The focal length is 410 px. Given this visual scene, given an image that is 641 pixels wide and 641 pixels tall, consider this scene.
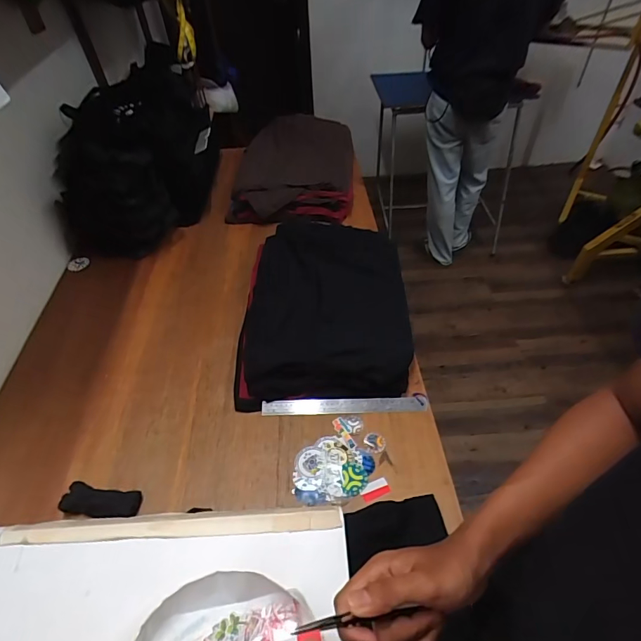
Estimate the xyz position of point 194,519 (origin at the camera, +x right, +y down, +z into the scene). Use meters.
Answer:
(-0.163, 0.257, 0.530)

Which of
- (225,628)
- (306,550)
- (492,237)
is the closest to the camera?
(225,628)

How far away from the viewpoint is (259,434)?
787mm

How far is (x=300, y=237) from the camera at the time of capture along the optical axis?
1.08m

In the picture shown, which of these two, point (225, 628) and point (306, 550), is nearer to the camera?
point (225, 628)

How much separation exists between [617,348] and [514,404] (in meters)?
0.65

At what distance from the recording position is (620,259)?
7.076 ft

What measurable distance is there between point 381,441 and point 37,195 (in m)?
1.06

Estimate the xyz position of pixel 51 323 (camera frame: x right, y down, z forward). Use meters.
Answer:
(-0.660, 0.008, 1.007)

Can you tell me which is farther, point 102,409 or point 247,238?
point 247,238

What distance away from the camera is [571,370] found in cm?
183.0

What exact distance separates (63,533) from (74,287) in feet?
2.49

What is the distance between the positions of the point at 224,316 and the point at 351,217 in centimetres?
55.9

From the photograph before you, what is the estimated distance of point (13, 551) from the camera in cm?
50.3

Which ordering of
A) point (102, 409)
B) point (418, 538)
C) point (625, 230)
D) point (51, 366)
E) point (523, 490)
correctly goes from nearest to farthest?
point (523, 490) < point (418, 538) < point (102, 409) < point (51, 366) < point (625, 230)

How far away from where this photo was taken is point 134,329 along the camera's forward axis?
101.2cm

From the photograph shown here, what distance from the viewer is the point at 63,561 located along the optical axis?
1.619 ft

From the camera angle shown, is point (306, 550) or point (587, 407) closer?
point (587, 407)

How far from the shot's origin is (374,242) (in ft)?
3.65

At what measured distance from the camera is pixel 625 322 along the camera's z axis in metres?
1.97

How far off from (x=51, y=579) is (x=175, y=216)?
90.8 cm

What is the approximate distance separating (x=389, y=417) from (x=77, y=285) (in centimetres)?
89.2

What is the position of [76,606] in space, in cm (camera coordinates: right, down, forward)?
(-27.6, 32.4, 46.4)
